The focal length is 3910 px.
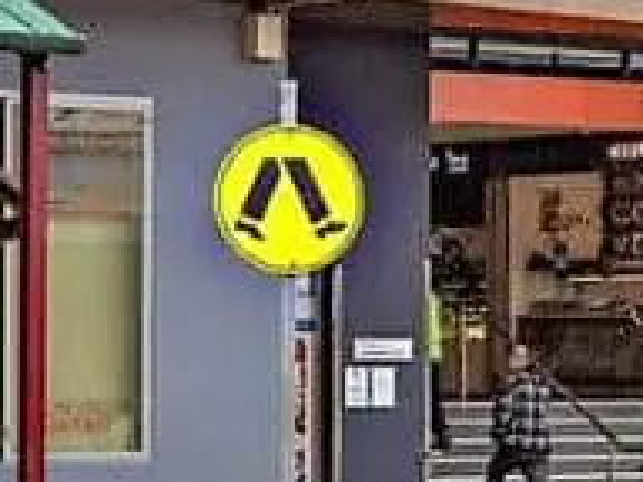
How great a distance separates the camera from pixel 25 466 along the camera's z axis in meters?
16.3

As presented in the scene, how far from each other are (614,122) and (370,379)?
278 centimetres

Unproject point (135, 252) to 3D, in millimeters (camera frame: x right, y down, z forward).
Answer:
(-980, 61, 20806)

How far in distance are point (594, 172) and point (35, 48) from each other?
1415cm

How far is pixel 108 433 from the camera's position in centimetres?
2066

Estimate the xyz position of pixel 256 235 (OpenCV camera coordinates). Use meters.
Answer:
(-0.23, -0.02, 13.95)

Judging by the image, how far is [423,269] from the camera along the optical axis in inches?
901

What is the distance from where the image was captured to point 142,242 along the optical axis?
2077 centimetres

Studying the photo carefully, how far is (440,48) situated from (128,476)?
4346mm

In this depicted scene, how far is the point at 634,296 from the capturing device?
1172 inches

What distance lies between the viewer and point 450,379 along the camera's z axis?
30558mm

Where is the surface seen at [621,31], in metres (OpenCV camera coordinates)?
(1.76, -1.23, 22.91)

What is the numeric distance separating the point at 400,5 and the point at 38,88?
5.30 metres

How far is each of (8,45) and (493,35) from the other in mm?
7774

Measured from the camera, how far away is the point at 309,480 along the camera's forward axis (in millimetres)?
22460

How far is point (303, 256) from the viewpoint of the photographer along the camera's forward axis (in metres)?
13.9

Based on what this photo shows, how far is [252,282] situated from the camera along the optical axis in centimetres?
2116
